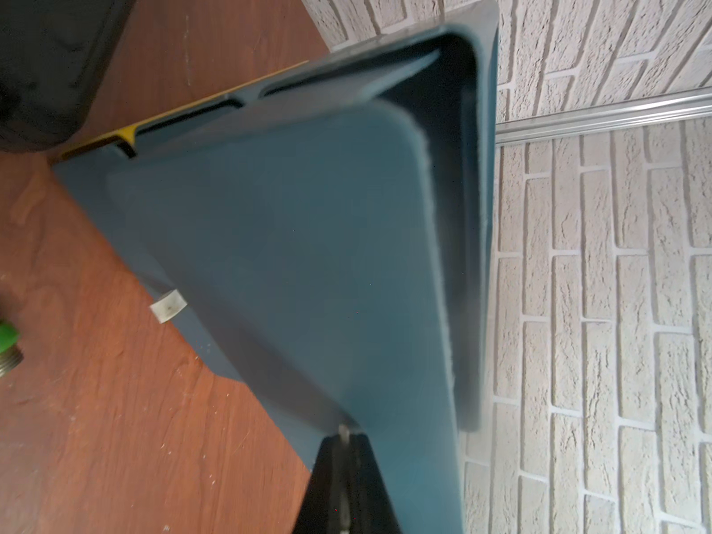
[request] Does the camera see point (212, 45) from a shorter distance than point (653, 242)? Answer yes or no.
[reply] yes
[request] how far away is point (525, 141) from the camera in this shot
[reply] 65.6 cm
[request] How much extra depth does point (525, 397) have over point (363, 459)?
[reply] 48.7 cm
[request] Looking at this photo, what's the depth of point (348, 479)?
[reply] 7.3 cm
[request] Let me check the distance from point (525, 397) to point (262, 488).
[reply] 48.2 cm
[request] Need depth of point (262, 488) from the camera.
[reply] 33.4 cm
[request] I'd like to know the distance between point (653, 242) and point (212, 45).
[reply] 70.5 cm
